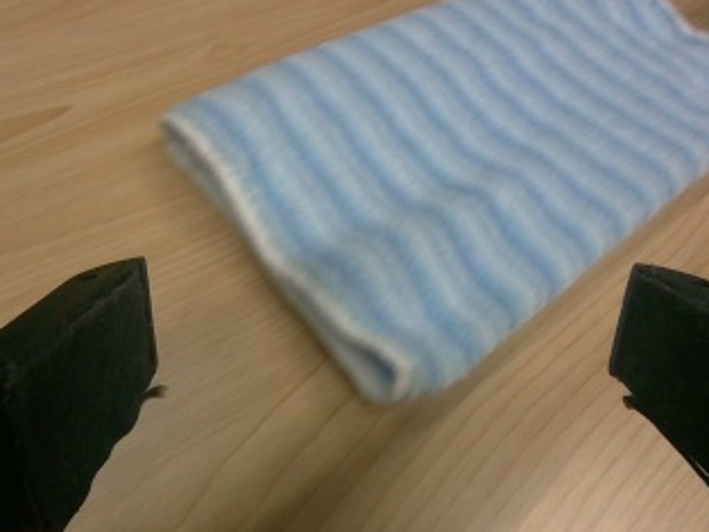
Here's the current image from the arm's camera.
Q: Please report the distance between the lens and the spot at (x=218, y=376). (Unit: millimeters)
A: about 150 mm
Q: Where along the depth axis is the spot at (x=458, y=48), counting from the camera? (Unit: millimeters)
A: about 224 mm
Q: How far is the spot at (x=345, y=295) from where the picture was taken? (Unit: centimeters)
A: about 15 cm
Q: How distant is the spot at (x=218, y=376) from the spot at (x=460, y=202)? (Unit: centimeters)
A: about 10 cm
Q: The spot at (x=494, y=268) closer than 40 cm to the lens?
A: yes
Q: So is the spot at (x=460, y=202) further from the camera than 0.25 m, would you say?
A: no
